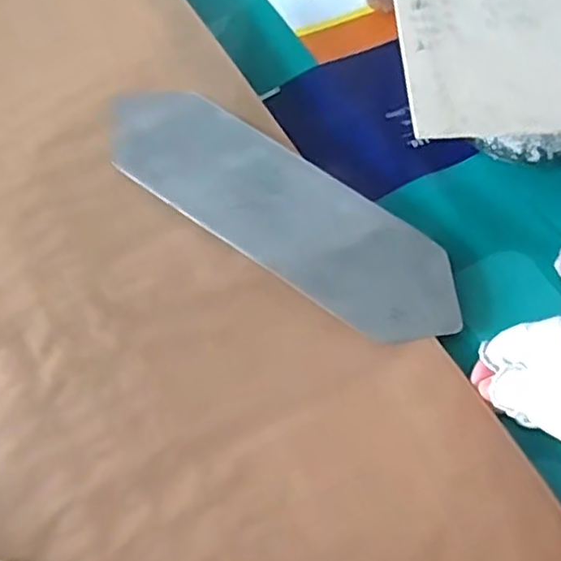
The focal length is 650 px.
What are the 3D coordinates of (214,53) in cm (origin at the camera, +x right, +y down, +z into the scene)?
(-5.7, -20.0, 61.5)

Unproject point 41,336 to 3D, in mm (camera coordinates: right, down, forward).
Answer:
(-170, 42, 482)

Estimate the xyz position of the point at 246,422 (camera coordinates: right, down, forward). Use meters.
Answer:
(-0.023, 0.098, 0.441)

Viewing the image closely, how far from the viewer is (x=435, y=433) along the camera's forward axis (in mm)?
427

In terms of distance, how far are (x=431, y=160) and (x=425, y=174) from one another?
0.02 m

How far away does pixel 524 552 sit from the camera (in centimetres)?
38.5

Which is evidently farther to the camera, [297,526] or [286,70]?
[286,70]

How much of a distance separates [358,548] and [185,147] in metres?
0.35

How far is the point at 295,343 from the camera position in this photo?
46.7 cm

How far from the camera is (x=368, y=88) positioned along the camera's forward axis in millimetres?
618

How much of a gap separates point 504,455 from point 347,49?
1.362 ft

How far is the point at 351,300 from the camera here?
48.3cm

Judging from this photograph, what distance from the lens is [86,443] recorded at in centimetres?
44.2

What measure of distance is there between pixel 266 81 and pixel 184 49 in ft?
0.26

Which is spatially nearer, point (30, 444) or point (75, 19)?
point (30, 444)

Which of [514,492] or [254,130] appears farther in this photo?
[254,130]

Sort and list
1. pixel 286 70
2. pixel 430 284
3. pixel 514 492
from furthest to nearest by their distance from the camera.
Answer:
pixel 286 70 > pixel 430 284 > pixel 514 492

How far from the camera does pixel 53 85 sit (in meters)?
0.60

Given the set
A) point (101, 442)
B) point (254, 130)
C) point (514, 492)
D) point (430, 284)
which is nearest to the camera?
point (514, 492)

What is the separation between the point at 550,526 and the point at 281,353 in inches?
8.46

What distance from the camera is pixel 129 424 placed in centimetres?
44.7

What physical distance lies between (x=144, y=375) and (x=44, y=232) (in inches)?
5.71

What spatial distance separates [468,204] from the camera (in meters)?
0.54
